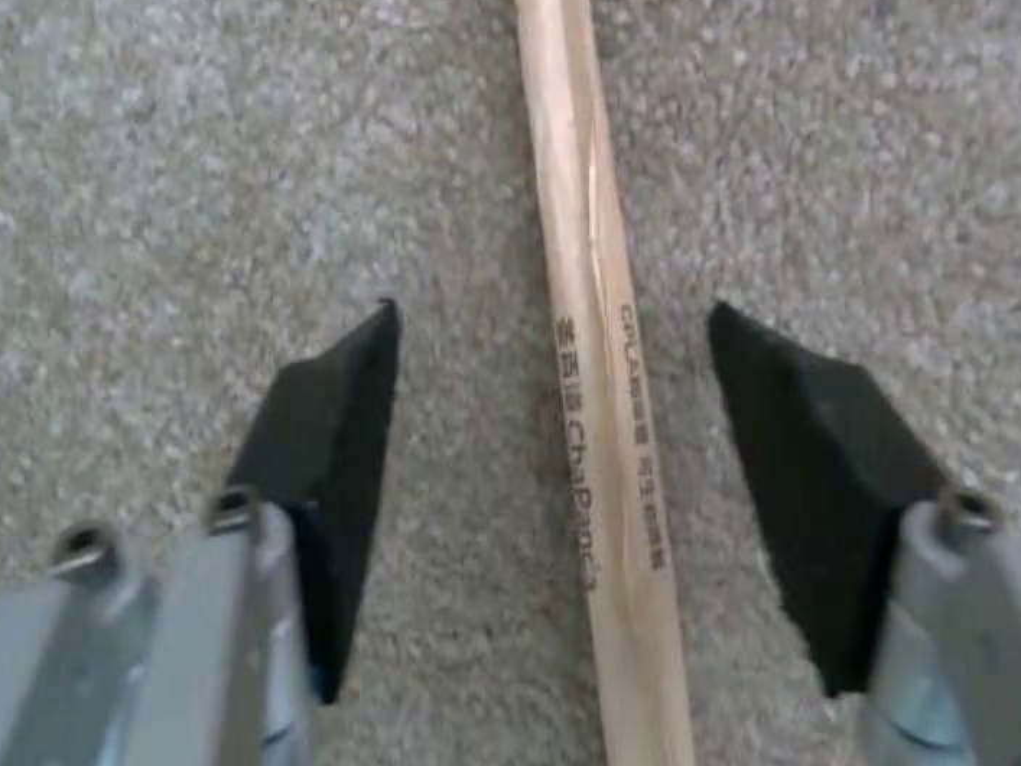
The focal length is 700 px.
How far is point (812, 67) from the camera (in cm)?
16.5
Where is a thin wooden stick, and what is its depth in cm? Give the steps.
Pixel: (591, 424)
Edges: (555, 334), (637, 324)
Apparent size = √((637 − 555)² + (334 − 324)²) = 83 px
Physical size ≈ 1.8 cm
Depth = focal length × physical size / apparent size = 700 × 1.8 / 83 = 15.2 cm
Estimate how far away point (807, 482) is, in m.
0.101
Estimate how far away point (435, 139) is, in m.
0.173
